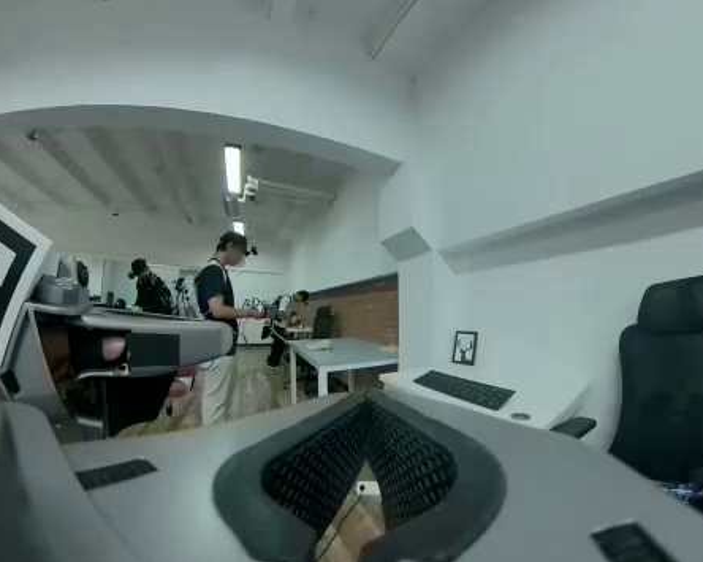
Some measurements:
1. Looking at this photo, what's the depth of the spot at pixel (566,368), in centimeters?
82.7 cm
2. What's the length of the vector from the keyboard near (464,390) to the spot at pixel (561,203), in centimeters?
87.5 cm
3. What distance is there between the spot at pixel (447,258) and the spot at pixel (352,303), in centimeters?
169.6 cm
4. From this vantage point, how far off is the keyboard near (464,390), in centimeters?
84.3 cm
